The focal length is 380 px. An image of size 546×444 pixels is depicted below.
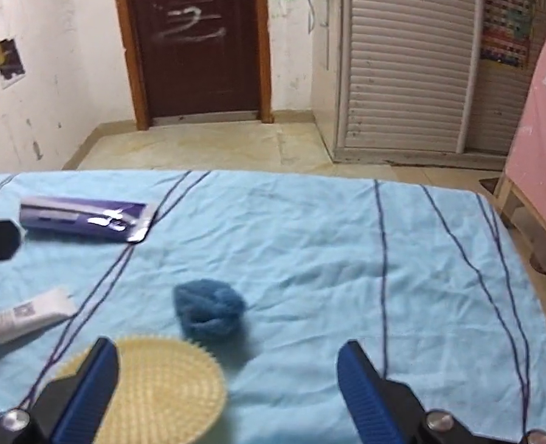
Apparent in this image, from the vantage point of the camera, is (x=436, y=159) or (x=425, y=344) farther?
(x=436, y=159)

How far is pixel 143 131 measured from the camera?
7.721ft

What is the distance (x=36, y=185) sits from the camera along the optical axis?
0.318 meters

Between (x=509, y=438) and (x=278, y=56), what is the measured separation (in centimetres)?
235.9

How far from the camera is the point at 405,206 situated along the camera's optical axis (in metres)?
0.283

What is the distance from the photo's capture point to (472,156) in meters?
1.946

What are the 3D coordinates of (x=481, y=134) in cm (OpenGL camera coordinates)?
(123.2, 52.9, -192.0)

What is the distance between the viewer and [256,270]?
0.746 feet

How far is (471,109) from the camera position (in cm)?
183.0

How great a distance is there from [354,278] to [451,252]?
0.078 metres

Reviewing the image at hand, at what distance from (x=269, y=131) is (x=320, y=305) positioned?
7.231ft

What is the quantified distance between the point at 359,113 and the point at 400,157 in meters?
0.349

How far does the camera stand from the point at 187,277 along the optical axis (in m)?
0.221

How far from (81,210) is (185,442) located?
0.661ft

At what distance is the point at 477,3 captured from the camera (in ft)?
4.727

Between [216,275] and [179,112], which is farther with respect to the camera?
[179,112]

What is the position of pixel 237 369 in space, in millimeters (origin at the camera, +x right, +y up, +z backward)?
(-16, -71, -171)

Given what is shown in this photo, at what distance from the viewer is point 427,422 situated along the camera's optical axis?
0.073 m

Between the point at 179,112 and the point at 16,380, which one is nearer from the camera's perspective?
the point at 16,380

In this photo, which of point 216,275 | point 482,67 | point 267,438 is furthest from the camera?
point 482,67

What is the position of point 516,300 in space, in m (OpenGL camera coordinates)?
(0.162, -0.046, -0.204)

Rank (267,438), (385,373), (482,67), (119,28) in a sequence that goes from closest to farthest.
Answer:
(267,438) → (385,373) → (482,67) → (119,28)

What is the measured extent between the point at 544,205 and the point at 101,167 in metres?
2.201
